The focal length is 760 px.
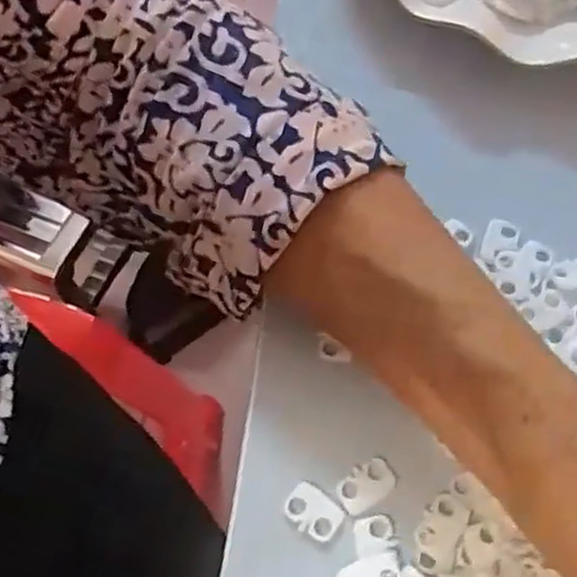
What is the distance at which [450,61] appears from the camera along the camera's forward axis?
0.944ft

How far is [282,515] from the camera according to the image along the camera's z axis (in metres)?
0.241

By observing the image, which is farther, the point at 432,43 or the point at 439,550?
the point at 432,43

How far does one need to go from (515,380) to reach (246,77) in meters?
0.125

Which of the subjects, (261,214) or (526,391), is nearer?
(526,391)

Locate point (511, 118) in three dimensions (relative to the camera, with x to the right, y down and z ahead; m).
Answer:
(0.089, -0.068, 0.294)

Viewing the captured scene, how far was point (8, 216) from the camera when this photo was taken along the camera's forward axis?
90.3 centimetres

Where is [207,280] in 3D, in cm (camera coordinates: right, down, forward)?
(-2.6, -0.3, 25.7)

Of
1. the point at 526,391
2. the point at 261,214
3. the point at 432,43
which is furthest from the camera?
the point at 432,43

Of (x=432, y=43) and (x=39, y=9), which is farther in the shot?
(x=432, y=43)

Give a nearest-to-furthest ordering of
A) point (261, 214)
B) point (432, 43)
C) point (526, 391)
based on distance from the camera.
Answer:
1. point (526, 391)
2. point (261, 214)
3. point (432, 43)

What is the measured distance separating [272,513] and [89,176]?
0.446ft

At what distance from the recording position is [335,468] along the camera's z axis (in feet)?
0.805

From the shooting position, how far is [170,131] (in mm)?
242

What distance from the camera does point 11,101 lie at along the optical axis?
0.261 metres

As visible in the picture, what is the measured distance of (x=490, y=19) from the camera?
0.284m

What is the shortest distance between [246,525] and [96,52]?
155 millimetres

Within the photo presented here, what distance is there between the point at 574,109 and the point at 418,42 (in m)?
0.066

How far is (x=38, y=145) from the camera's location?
0.295 metres

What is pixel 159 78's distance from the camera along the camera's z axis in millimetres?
245

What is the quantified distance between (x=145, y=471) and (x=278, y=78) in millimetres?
282

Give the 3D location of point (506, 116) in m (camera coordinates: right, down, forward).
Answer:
(0.087, -0.069, 0.294)

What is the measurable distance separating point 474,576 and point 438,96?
178mm
